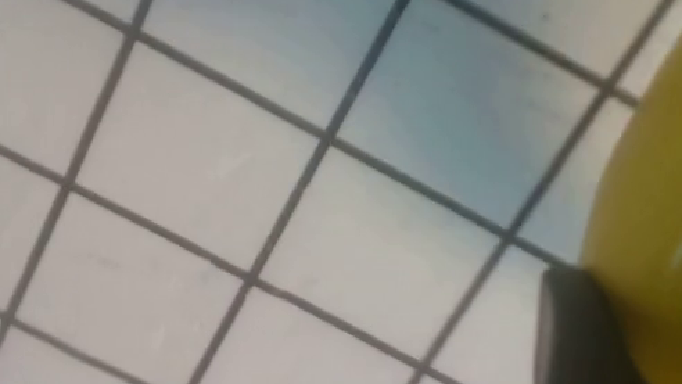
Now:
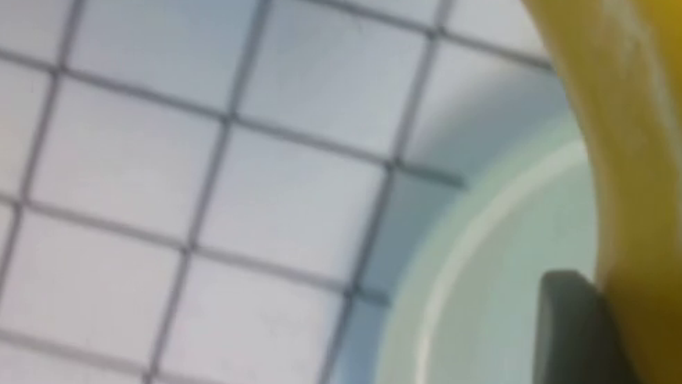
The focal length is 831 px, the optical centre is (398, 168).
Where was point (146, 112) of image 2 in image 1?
out of view
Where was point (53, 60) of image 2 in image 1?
out of view
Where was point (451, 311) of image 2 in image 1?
out of view
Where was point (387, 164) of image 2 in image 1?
out of view
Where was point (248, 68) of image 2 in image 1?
out of view
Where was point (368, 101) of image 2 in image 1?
out of view
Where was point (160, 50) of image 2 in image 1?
out of view
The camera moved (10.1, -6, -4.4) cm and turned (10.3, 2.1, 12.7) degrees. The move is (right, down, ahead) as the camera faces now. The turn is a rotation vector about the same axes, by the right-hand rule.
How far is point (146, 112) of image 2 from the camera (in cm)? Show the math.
In image 1: out of view, so can't triangulate
Depth by eye ≈ 23.1 cm
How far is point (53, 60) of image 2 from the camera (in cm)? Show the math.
In image 1: out of view, so can't triangulate
Depth by eye ≈ 22.8 cm
